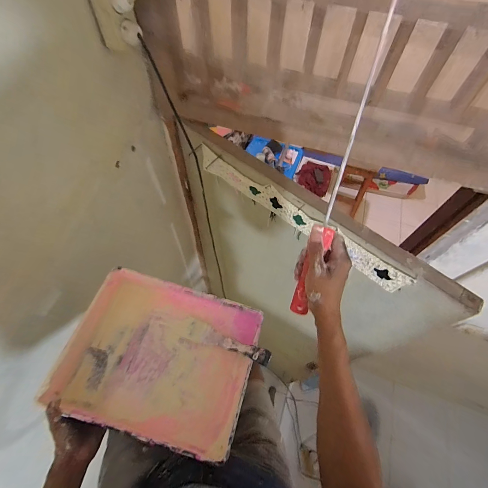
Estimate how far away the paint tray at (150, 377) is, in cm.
54.1
